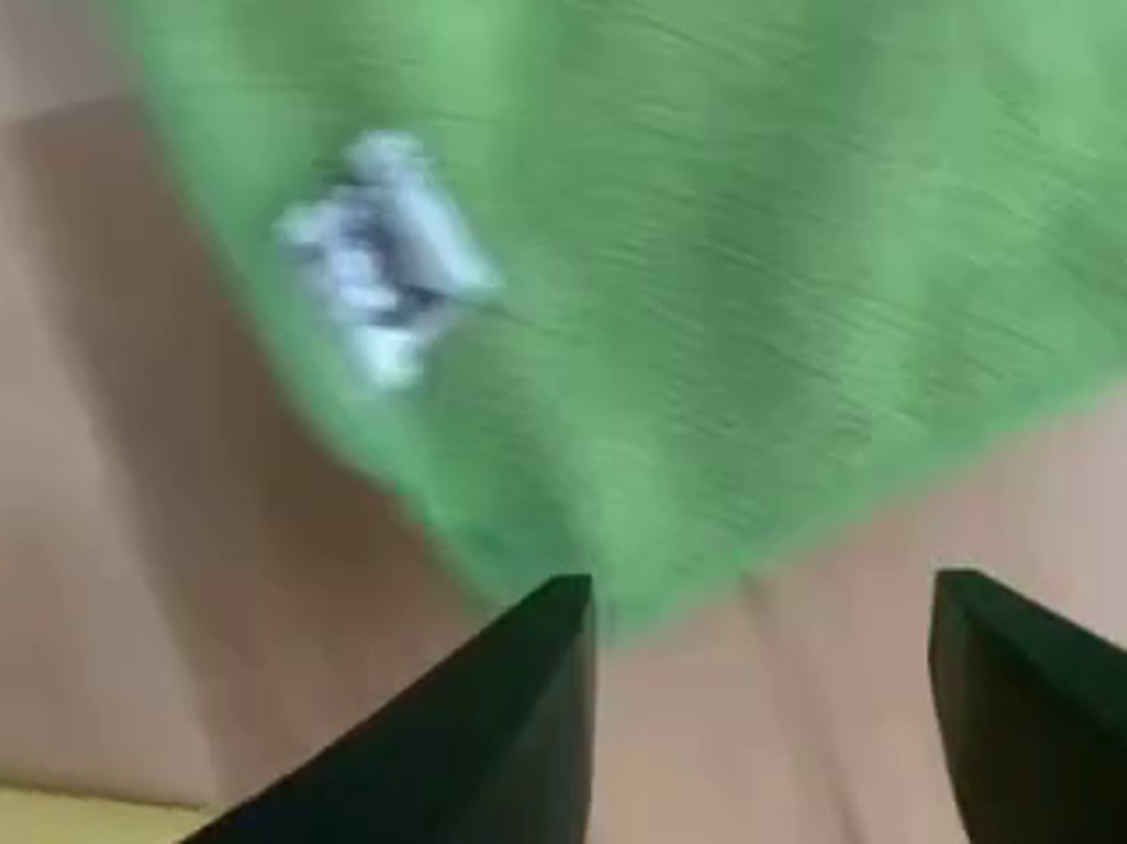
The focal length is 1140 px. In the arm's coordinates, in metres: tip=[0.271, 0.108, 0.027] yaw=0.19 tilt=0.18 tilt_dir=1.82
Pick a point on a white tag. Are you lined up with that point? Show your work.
White tag: pixel (379, 243)
Spot straight below the gripper: (745, 527)
Gap right in the image ≈ -0.043 m
Gap up in the image ≈ 0.035 m
Image right, in the arm's axes = (cos(yaw), sin(yaw)) = (cos(0.19), sin(0.19)) = (0.982, 0.189)
Image up, in the arm's axes = (-sin(yaw), cos(yaw)) = (-0.189, 0.982)
Move = gap right × image right + gap up × image up = -0.043 × (0.982, 0.189) + 0.035 × (-0.189, 0.982) = (-0.049, 0.026) m
New position = tip + move = (0.271, 0.108) + (-0.049, 0.026) = (0.222, 0.134) m
Distance to move = √((-0.049)² + 0.026²) = 0.055 m
Lined up (within 0.02 m)? 0.055 ≥ 0.02, so no
